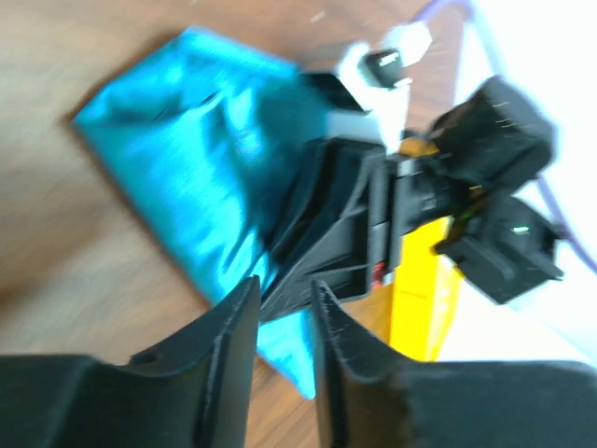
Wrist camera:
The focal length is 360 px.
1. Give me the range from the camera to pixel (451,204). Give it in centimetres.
28.3 cm
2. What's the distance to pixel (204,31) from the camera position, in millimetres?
178 mm
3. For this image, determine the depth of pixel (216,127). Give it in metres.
0.194 m
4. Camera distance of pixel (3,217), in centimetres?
12.3 cm
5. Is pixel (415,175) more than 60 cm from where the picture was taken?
No
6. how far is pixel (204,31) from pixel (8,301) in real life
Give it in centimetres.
14.4 cm
